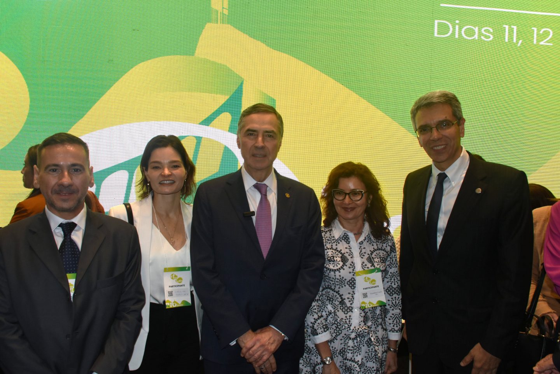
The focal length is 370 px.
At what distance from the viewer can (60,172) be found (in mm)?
1736

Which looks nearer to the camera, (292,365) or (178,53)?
(292,365)

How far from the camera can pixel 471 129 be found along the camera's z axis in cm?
366

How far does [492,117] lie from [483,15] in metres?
1.01

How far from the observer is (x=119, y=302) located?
1.81m

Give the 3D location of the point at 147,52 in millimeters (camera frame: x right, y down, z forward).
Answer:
(-1234, -1249, 3467)

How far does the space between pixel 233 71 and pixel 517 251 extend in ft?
8.95

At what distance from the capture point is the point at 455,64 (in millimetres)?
3668

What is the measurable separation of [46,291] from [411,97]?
3332mm

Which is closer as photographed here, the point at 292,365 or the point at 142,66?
the point at 292,365

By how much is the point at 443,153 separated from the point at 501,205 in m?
0.38

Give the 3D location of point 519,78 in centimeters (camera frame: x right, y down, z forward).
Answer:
(238, -108, 371)

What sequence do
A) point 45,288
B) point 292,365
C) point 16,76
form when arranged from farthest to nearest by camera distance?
point 16,76 > point 292,365 > point 45,288

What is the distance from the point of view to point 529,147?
3.69m

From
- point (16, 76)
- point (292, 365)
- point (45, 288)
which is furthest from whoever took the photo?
point (16, 76)

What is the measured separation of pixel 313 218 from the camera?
2.07 m

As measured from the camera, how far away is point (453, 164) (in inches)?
80.0

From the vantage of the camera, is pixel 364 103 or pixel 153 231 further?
pixel 364 103

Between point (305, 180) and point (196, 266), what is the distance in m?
1.86

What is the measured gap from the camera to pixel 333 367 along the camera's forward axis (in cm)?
205

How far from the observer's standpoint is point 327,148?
3.59m

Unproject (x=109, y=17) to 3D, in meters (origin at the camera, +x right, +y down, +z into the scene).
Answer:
(-1.58, -1.57, 3.46)

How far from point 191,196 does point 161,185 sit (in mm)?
1331
